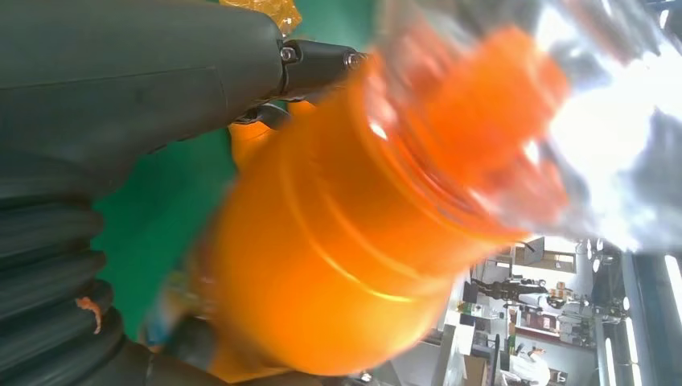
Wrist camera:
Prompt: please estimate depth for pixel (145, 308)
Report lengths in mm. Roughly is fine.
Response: 295

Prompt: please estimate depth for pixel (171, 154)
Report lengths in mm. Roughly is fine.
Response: 314

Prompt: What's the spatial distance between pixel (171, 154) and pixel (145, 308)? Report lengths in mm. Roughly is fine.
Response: 136

